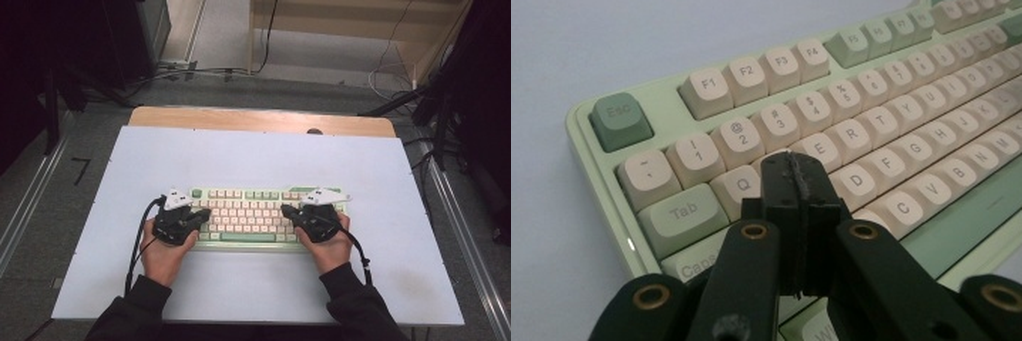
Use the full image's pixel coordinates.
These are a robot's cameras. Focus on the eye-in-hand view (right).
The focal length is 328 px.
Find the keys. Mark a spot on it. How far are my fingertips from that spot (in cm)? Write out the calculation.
Where the fingertips would meet: pixel (783, 181), depth ≈ 11.2 cm
Keys: pixel (827, 146), depth ≈ 13.7 cm
Forward = object depth − fingertip depth = 13.7 − 11.2 = 2.5 cm
Right of the fingertips ≈ 2.1 cm
Down from the fingertips ≈ -1.4 cm
Total distance = √(forward² + right² + down²) = √(2.5² + 2.1² + (-1.4)²) = 3.6 cm
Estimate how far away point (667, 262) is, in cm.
10.5
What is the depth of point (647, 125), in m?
0.126
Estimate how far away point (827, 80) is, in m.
0.163
